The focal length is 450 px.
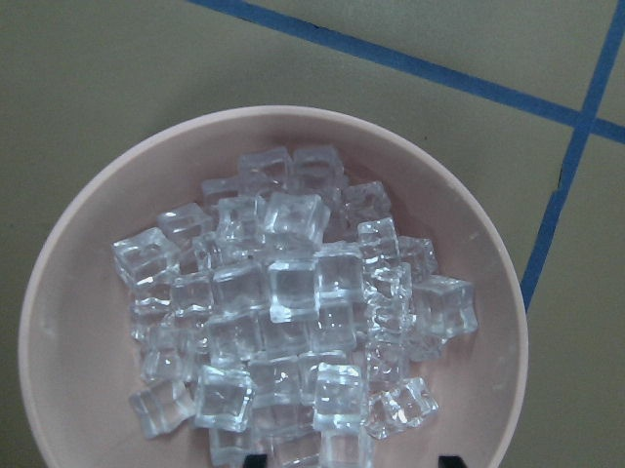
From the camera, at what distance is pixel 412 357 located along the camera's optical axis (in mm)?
230

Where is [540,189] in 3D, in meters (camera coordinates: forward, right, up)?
(0.275, 0.138, 0.026)

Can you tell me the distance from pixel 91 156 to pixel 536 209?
0.883 ft

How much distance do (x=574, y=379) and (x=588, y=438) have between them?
0.041 m

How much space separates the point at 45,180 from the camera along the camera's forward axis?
0.872 ft

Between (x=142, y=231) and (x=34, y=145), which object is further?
(x=34, y=145)

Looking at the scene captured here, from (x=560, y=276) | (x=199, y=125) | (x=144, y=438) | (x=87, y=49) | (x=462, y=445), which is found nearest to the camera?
(x=199, y=125)

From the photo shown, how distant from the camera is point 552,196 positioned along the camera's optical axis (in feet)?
0.905

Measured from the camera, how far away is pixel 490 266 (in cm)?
18.8

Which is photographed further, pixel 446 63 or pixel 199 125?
pixel 446 63

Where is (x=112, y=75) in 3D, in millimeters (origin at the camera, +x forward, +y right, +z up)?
(262, -117, 91)

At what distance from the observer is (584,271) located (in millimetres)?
281

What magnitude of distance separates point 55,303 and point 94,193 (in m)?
0.052

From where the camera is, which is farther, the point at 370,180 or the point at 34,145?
the point at 34,145

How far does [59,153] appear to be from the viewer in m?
0.265

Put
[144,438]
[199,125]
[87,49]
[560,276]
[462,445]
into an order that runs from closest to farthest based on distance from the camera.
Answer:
[199,125] → [462,445] → [144,438] → [87,49] → [560,276]

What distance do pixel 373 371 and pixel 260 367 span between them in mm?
57

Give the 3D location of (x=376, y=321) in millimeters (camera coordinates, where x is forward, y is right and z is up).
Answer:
(224, 31, -44)

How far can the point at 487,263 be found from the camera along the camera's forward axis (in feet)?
0.617

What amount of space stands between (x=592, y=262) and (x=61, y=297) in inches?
11.57

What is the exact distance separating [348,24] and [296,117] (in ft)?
0.397

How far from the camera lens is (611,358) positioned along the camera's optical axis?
0.939 feet

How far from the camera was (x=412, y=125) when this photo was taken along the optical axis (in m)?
0.270
